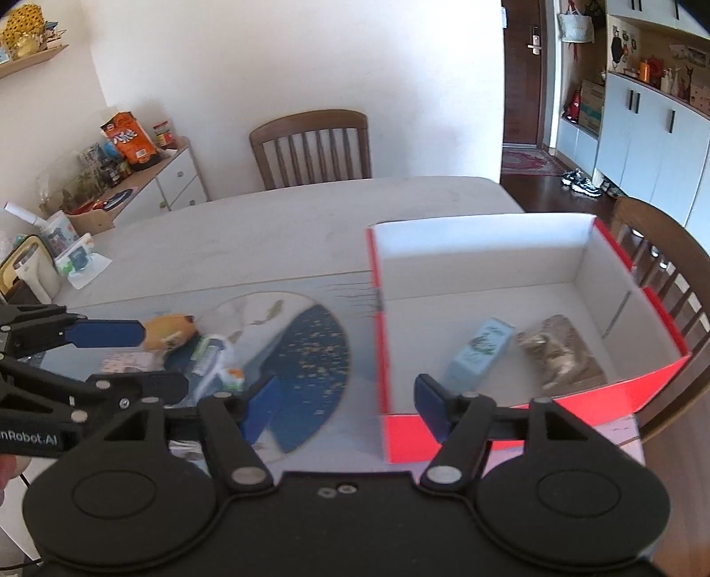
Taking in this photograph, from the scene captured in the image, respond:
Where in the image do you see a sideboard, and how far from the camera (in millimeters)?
[169,178], 1028 millimeters

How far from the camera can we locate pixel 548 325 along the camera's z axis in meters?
0.302

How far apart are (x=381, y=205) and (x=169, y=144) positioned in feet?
3.401

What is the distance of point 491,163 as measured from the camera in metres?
1.217

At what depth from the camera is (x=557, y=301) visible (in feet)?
1.185

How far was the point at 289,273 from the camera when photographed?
47.3 centimetres

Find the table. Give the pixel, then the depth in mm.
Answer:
(289, 222), 571 mm

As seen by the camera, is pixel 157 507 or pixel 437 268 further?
pixel 437 268

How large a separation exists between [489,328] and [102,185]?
4.347ft

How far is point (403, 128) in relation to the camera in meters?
1.139

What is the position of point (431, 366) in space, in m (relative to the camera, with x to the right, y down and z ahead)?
(0.086, 0.065, 0.331)

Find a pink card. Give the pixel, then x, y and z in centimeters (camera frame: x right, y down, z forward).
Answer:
[127,362], at (-25.5, 6.7, 31.4)

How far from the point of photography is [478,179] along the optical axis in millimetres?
606

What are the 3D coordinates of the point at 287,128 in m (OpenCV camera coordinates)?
(-0.229, -0.655, 1.100)

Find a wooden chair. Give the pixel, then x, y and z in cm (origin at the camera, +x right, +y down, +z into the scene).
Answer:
(311, 147), at (-14.8, -61.5, 118.9)

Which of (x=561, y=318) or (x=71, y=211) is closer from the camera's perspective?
(x=561, y=318)

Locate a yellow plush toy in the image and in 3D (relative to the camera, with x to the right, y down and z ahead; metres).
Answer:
[171,331], at (-0.222, 0.034, 0.370)

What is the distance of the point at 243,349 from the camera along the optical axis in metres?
0.384

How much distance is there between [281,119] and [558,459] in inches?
50.29

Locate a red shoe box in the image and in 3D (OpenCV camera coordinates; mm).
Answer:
[408, 440], at (42, 96, 218)

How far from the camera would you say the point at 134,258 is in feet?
1.932

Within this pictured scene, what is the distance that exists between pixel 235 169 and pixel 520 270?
124.2cm
